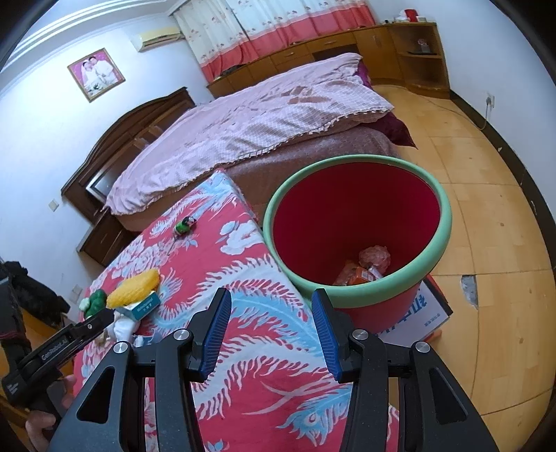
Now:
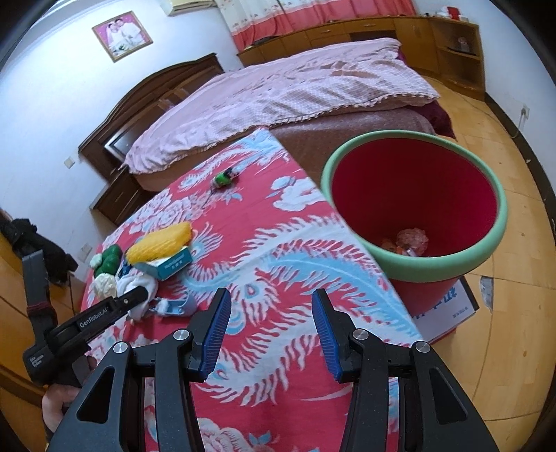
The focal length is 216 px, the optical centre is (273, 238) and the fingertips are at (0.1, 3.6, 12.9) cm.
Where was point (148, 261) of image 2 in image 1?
[124, 306]
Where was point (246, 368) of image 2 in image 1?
[201, 388]
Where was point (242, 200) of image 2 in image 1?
[197, 246]
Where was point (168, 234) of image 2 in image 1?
[139, 281]
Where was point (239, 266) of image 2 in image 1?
[193, 306]
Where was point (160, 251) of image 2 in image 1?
[132, 297]
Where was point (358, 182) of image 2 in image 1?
[307, 213]
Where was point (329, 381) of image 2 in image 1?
[266, 397]
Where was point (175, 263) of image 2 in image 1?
[145, 306]
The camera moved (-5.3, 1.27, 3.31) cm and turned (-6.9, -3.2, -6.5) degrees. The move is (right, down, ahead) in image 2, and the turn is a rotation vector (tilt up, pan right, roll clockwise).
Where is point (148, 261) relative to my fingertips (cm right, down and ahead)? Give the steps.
Match in image 1: (124, 306)
Lens distortion: too large to triangulate
Depth by eye ≈ 22.1 cm
Right of the camera ≈ -14.7 cm
Down from the camera ≈ 2.8 cm
Offset = (right, down, depth) − fingertips = (-14.7, 2.8, 22.1) − (0.1, 3.6, 12.9) = (-14.8, -0.8, 9.2) cm
Would the fingertips close on that exact spot? no
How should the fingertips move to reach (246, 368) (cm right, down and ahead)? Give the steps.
Match in image 1: (201, 388)
Lens distortion: too large to triangulate
Depth by eye ≈ 14.7 cm
Right of the camera ≈ -2.1 cm
Down from the camera ≈ 10.3 cm
Offset = (right, down, depth) − fingertips = (-2.1, 10.3, 14.7) − (0.1, 3.6, 12.9) = (-2.2, 6.7, 1.8) cm
Would the fingertips close on that exact spot? no
